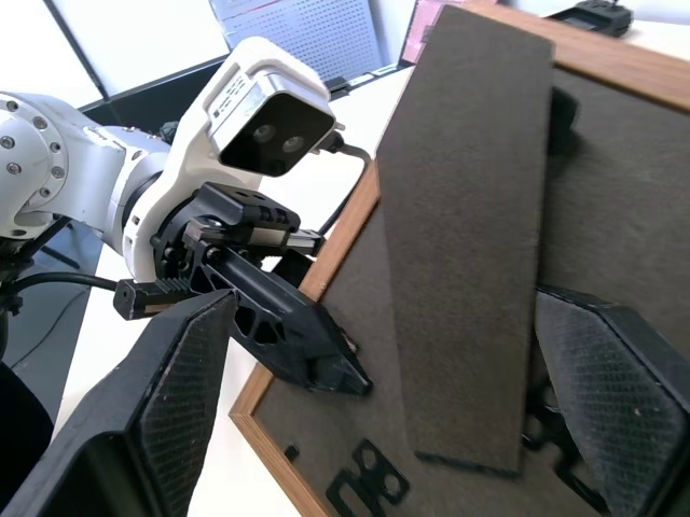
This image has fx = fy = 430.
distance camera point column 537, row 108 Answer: I'd say 4.2 inches.
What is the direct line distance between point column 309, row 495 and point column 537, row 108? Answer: About 5.8 inches.
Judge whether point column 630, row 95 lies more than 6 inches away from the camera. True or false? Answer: false
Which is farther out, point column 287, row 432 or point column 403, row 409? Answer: I'd go with point column 287, row 432.
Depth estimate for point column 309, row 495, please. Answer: Maybe 6.1 inches.
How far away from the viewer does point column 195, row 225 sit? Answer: Its depth is about 6.3 inches.
